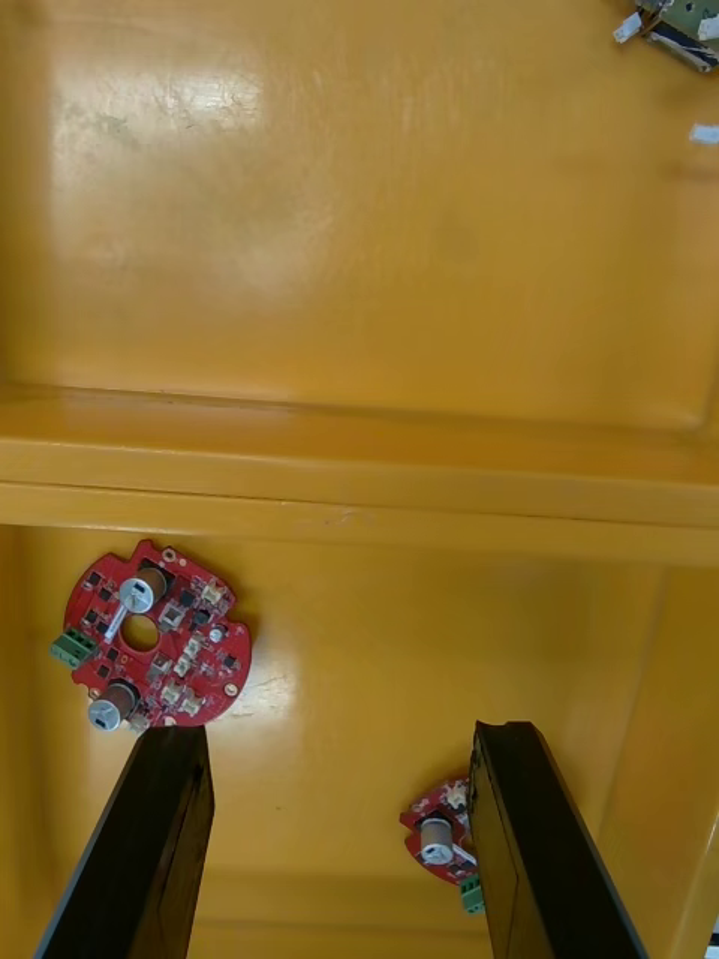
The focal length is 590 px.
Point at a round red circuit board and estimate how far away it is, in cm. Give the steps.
Pixel: (186, 675)
Endpoints: (80, 582), (235, 697)
Size in pixels = √((235 - 80)² + (697 - 582)²) = 193 px
Real size ≈ 9.0 cm
Depth = focal length · real size / size in pixels = 590 · 9.0 / 193 = 27.5 cm
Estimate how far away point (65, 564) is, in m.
0.27
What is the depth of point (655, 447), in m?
0.23
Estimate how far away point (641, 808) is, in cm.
28.5
